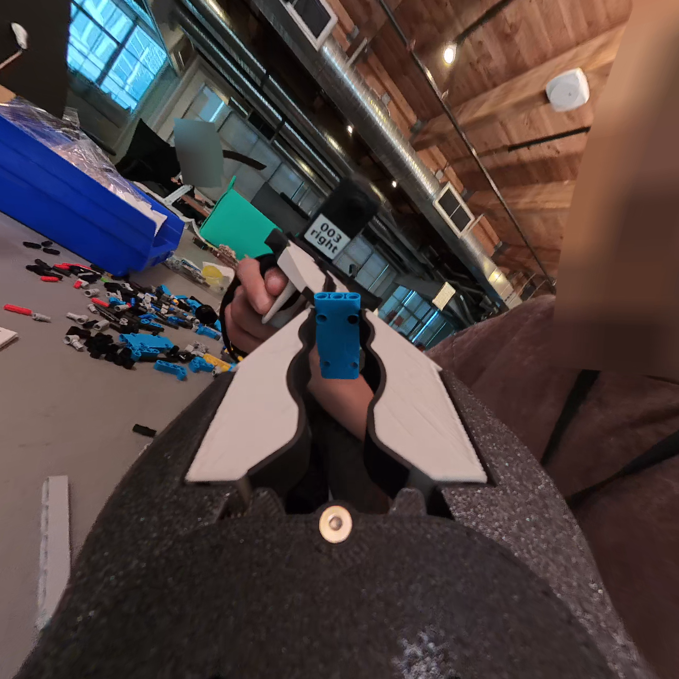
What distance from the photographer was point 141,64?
4.649 m

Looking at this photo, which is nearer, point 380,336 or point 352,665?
point 352,665

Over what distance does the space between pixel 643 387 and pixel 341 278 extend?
0.293 metres

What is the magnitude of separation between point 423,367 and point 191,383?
302 mm

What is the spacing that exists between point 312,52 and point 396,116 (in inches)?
53.16

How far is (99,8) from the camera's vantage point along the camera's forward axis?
4204 mm

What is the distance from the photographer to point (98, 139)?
4.069 metres

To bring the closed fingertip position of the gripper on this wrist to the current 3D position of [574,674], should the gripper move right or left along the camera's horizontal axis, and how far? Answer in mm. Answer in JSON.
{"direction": "right", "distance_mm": 30}

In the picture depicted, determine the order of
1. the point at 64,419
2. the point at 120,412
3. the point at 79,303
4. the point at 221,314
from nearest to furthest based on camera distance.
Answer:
the point at 64,419
the point at 120,412
the point at 221,314
the point at 79,303

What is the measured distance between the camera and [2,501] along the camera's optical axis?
0.459 feet

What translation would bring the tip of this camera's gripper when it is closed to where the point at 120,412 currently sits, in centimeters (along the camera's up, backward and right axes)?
(-7.3, -7.5, -17.5)

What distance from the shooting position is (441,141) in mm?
3401

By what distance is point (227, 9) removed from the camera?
3.793 m

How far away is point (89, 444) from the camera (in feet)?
0.626

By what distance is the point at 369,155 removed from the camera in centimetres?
467.7

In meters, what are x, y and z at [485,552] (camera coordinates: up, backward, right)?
(-0.036, -0.048, 0.025)

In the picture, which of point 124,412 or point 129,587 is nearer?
point 129,587

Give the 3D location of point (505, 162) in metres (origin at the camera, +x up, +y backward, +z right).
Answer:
(2.135, -3.436, 2.007)

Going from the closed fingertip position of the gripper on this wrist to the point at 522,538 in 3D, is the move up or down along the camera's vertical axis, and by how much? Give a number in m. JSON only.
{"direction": "down", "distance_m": 0.052}

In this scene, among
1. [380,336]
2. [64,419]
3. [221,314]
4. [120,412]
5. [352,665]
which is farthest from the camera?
[221,314]

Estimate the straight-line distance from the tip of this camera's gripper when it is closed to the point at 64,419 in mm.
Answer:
203

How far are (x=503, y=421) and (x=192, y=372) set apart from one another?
0.370 meters

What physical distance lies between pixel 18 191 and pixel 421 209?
436.0cm

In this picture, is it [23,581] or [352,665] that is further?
[23,581]

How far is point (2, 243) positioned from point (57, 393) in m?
0.233

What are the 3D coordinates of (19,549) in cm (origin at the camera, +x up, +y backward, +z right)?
(-9.6, -13.1, -14.7)

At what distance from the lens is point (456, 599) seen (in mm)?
43
